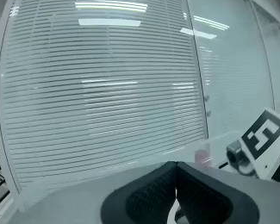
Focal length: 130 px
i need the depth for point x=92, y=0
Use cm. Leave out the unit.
54.7
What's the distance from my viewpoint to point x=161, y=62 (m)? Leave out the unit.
0.638
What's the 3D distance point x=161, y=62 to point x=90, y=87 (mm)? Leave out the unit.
366
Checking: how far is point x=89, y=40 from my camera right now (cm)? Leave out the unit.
56.1
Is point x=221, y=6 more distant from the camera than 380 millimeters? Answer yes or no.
Yes.
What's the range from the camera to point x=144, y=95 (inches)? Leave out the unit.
24.6
